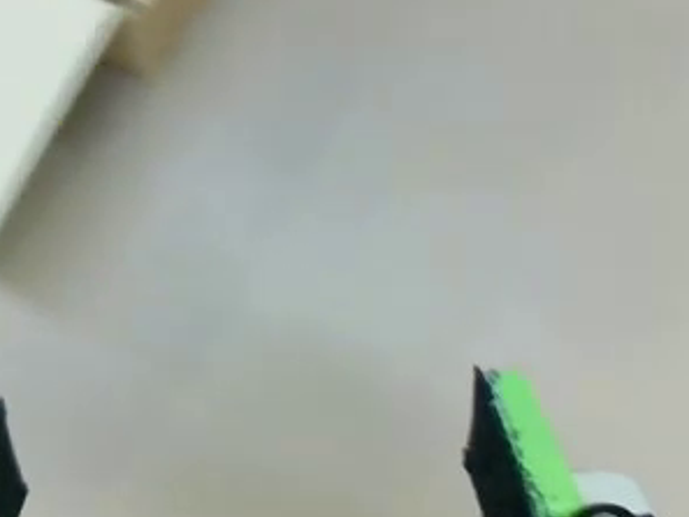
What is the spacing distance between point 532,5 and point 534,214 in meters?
0.11

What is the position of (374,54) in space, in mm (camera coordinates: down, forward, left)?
(-101, 415, -16)

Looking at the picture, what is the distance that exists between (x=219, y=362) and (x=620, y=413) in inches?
8.13

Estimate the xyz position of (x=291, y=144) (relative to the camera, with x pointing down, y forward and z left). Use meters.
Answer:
(-0.055, 0.408, 0.025)

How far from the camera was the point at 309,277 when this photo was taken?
40.7 cm

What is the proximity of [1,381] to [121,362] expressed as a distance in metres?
0.06

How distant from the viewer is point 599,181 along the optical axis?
427 mm

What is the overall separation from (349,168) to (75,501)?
8.32 inches

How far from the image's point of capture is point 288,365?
40.4cm

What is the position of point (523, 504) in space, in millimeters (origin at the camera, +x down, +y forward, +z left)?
(36, 121, -27)

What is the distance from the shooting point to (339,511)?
40.4 centimetres

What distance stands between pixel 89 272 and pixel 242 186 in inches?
3.33

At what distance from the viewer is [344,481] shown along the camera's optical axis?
0.41m

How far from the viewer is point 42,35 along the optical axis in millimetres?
292

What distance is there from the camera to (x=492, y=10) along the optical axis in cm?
42.4

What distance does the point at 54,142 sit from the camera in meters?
0.39

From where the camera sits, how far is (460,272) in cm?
41.6

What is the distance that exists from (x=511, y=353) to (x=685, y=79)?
0.585 feet
